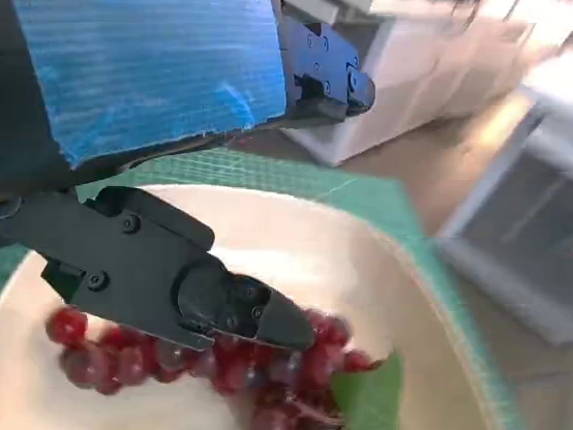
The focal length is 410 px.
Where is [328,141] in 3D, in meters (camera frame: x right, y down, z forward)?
(0.192, -0.338, 1.848)

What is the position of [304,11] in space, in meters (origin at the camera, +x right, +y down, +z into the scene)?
(0.063, -0.710, 1.397)

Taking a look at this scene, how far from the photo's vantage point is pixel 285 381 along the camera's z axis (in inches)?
7.20

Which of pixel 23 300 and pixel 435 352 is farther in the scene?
pixel 435 352

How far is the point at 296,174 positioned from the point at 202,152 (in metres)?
0.097

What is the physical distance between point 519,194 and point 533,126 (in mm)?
213

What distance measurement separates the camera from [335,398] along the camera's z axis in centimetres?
17.4

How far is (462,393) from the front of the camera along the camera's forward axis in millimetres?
215

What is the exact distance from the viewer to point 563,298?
1.186 meters

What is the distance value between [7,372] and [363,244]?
8.14 inches

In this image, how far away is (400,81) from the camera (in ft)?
5.727

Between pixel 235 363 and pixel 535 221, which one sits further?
pixel 535 221

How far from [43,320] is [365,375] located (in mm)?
144

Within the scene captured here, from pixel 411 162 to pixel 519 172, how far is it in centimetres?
103.0

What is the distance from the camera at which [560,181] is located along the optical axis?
3.413ft

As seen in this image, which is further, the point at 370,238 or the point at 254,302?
the point at 370,238

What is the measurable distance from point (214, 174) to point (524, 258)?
115.3 cm

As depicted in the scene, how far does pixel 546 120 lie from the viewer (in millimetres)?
934

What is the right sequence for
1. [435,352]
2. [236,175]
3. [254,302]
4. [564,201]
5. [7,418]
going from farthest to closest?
1. [564,201]
2. [236,175]
3. [435,352]
4. [7,418]
5. [254,302]

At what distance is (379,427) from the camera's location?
16.7 cm

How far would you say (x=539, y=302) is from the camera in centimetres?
123.7

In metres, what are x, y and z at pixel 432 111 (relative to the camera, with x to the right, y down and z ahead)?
(0.839, -0.596, 2.295)

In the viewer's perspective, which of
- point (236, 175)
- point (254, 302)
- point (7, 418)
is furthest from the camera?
point (236, 175)
